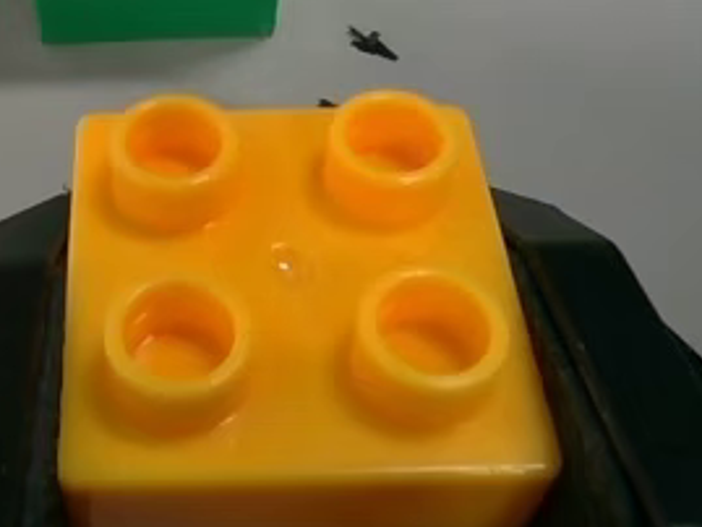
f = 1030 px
Operator: What's the camera's distance to the spot at pixel (502,230)? [cm] Use a full sentence.
Robot: Looking through the camera, the spot at pixel (502,230) is about 8.5 cm away.
Operator: Camera-to-spot at pixel (95,241) range? [cm] Use a full sentence.
Robot: The camera is separated from the spot at pixel (95,241) by 7.4 cm.
Operator: What's the straight distance from the yellow cube at (296,366) over to the spot at pixel (95,241)? [cm] Reply in plain English.
Robot: Straight-line distance, the yellow cube at (296,366) to the spot at pixel (95,241): 1.8 cm.
